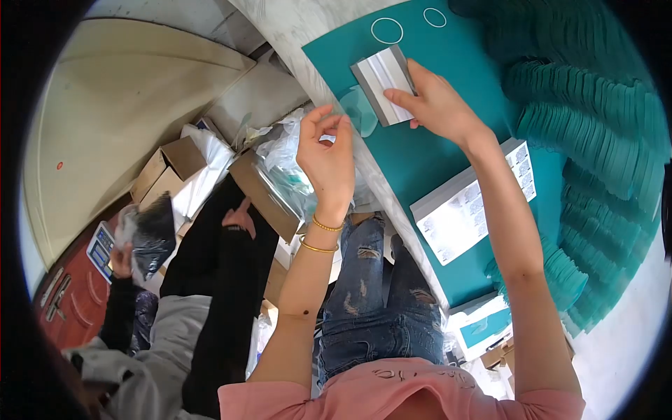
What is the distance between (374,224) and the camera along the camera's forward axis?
724mm

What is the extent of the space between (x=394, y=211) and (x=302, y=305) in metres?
0.218

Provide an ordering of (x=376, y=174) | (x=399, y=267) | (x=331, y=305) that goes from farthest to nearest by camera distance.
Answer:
(x=399, y=267), (x=331, y=305), (x=376, y=174)

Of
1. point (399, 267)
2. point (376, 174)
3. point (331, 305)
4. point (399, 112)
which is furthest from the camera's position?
point (399, 267)

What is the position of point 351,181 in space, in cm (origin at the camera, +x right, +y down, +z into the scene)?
(0.2, -3.8, 26.3)

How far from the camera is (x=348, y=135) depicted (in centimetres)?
25.8

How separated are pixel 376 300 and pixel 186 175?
85.3 centimetres

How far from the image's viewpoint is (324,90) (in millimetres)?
264

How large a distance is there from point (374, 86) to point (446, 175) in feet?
0.628

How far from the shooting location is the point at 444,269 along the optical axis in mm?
457

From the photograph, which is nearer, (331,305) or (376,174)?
(376,174)

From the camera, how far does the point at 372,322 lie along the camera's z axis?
0.459m

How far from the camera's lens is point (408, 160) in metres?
0.320

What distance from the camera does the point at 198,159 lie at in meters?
0.802

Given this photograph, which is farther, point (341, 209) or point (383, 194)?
point (383, 194)

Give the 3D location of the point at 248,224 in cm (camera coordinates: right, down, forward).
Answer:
(-25.0, 3.0, 49.5)

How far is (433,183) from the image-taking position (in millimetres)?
347

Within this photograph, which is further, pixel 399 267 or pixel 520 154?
pixel 399 267

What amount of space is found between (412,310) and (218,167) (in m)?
1.013

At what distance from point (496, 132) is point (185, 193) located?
132.5 cm

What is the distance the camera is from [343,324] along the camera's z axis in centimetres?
45.4

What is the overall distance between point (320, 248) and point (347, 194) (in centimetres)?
8.3

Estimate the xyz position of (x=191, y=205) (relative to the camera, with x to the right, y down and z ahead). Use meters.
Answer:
(-0.860, -0.039, 0.946)
